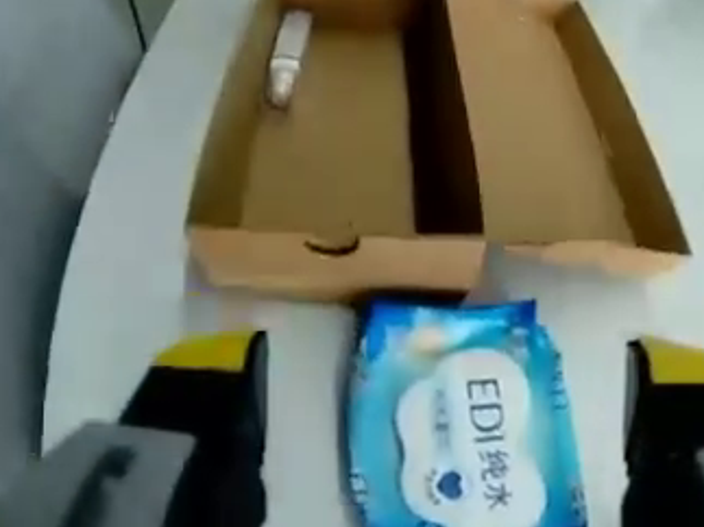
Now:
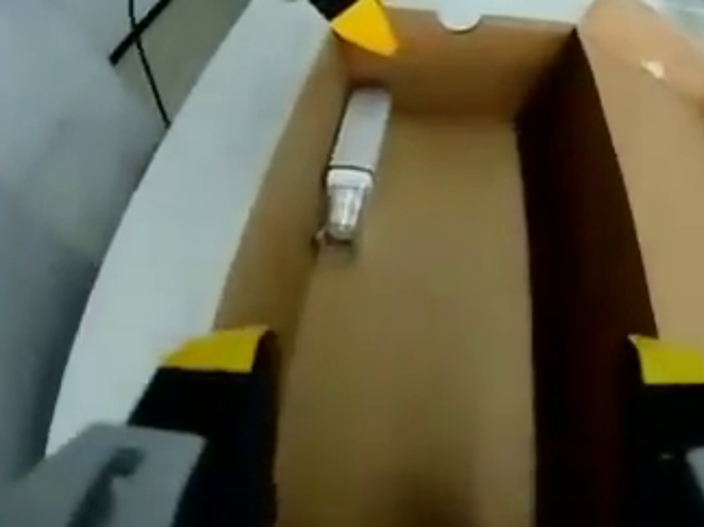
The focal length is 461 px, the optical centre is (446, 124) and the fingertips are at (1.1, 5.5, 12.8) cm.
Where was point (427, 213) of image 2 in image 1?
[338, 90]
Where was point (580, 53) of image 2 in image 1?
out of view
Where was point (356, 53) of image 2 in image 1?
out of view
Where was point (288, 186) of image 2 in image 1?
[243, 75]
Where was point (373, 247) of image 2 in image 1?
[300, 116]
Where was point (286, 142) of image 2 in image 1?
[240, 45]
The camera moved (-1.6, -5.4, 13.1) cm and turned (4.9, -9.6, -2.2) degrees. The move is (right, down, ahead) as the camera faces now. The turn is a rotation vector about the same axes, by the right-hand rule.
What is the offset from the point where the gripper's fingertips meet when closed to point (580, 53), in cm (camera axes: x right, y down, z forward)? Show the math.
Match in image 1: out of view, so can't triangulate
Depth by eye: about 26.9 cm
Right of the camera: about 8.1 cm
Down from the camera: about -4.3 cm
From the fingertips = (right, down, depth) - fingertips = (8.1, -4.3, 26.9) - (1.1, 5.5, 12.8) = (7.0, -9.8, 14.1) cm
Between the fingers? no
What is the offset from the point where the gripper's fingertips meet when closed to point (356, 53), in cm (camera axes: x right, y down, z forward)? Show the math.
Match in image 1: out of view, so can't triangulate
Depth by eye: about 30.4 cm
Right of the camera: about -6.1 cm
Down from the camera: about -4.8 cm
From the fingertips = (right, down, depth) - fingertips = (-6.1, -4.8, 30.4) - (1.1, 5.5, 12.8) = (-7.2, -10.3, 17.6) cm
Between the fingers? no
